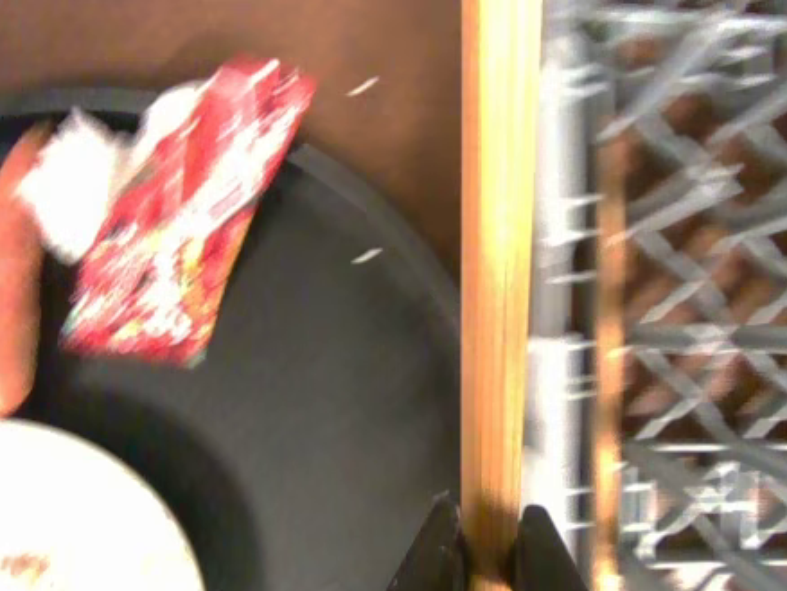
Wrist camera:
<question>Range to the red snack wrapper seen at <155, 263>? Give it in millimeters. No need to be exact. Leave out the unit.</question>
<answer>242</answer>
